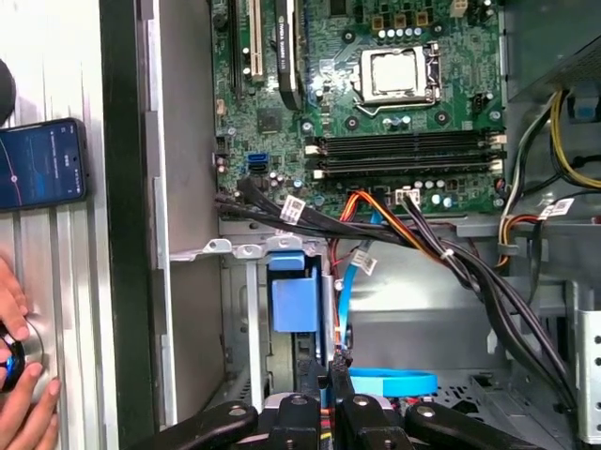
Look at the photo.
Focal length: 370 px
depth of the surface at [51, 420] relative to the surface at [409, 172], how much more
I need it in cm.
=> It's 5.1 cm farther away.
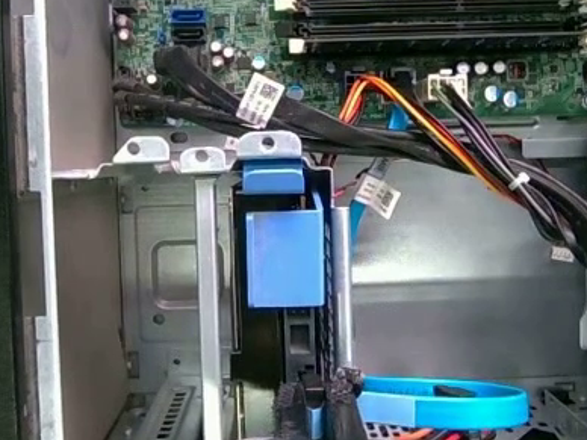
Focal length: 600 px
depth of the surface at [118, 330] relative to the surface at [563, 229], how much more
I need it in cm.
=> It's 5.8 cm farther away.
